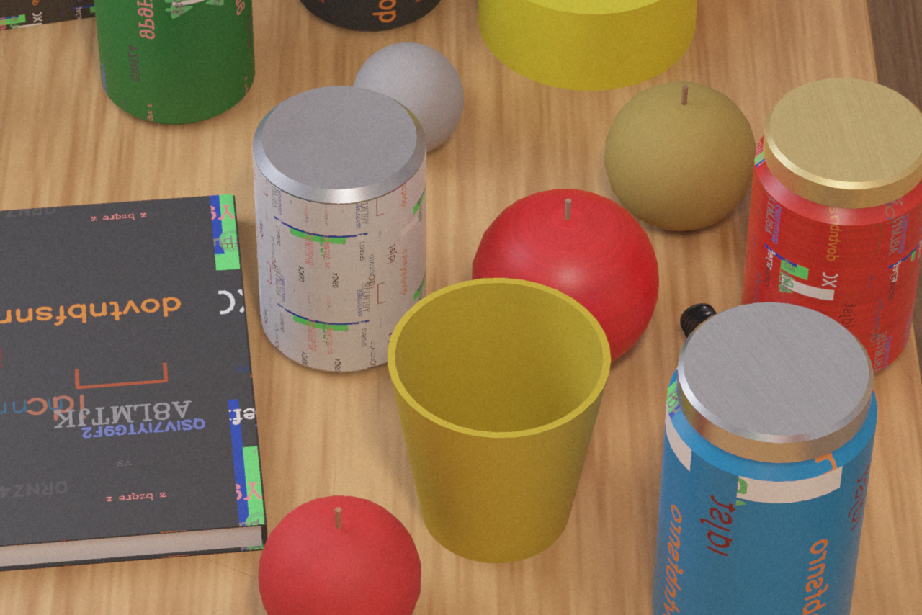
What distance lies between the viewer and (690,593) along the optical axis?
1.329 metres

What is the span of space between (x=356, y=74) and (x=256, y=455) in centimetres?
22.8

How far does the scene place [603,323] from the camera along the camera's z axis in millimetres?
1433

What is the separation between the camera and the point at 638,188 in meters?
1.510

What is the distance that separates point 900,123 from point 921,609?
20.5cm

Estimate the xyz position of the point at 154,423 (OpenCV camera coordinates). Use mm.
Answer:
(-131, 50, 1433)

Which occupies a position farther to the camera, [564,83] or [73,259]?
[564,83]

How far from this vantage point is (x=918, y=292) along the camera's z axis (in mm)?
2862

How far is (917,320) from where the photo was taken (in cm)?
283.8

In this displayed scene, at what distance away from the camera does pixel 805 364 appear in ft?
4.202

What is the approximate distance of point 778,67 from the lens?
1.627 metres

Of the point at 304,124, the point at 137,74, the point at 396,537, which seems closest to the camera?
the point at 396,537

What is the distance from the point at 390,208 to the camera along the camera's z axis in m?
1.413

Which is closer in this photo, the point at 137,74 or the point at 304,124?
the point at 304,124

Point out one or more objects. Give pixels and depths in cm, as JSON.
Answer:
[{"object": "ball", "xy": [418, 86], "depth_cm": 154.3}]

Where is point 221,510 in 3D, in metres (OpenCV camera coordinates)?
(-0.100, 0.085, 1.398)

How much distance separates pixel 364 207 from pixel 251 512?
13.6cm

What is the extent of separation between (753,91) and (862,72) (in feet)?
0.183
